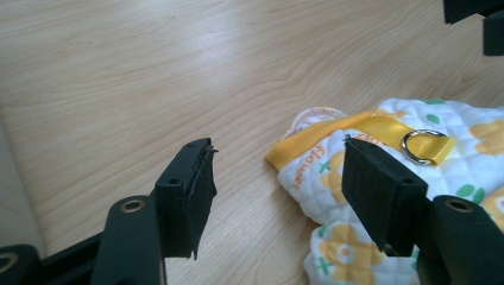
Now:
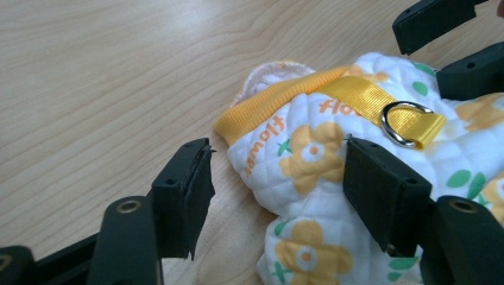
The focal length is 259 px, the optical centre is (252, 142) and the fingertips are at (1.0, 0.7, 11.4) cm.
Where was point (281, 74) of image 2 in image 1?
[321, 116]
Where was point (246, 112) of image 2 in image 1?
[293, 143]
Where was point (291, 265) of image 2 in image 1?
[333, 259]
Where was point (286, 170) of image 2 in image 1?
[326, 183]
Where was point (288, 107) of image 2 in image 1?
[328, 139]
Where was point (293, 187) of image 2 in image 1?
[331, 195]
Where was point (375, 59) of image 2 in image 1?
[393, 102]
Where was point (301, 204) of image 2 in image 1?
[339, 209]
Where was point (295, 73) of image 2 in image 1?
[333, 116]
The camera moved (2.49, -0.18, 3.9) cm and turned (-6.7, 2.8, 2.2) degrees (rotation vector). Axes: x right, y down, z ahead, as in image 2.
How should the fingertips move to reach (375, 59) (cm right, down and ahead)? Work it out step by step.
Match in image 1: (393, 102)
Lens distortion: small
Without the rotation = (393, 102) rotated by (6.7, -2.8, -2.2) degrees = (378, 66)
Parallax in y = 66 − 59 = 7 px, too small to triangulate
Depth ≈ 13.0 cm
Right of the camera = (x − centre x) × depth ÷ focal length = (375 − 252) × 13.0 ÷ 259 = 6.2 cm
Down from the camera = (y − centre y) × depth ÷ focal length = (59 − 142) × 13.0 ÷ 259 = -4.2 cm
Offset = (right, down, depth) − fingertips = (6.2, -4.2, 13.0) − (1.0, 0.7, 11.4) = (5.2, -4.9, 1.6) cm
Would the fingertips close on that exact spot? no
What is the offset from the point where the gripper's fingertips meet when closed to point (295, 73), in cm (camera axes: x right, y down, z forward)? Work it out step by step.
Match in image 1: (333, 116)
Lens distortion: small
Without the rotation = (333, 116) rotated by (6.7, -2.8, -2.2) degrees = (319, 83)
Parallax in x = 319 − 295 = 24 px
Pixels from centre = 319 − 252 = 67 px
Depth = (focal length × move right − pixels from centre × move ahead) ÷ parallax = (259 × 2.49 − 67 × 3.9) ÷ 24 = (644.91 − 261.3) ÷ 24 = 383.61 ÷ 24 = 16.0 cm
Right of the camera = (x − centre x) × depth ÷ focal length = (295 − 252) × 16.0 ÷ 259 = 2.7 cm
Down from the camera = (y − centre y) × depth ÷ focal length = (73 − 142) × 16.0 ÷ 259 = -4.3 cm
Offset = (right, down, depth) − fingertips = (2.7, -4.3, 16.0) − (1.0, 0.7, 11.4) = (1.7, -5.0, 4.6) cm
Would the fingertips close on that exact spot? no
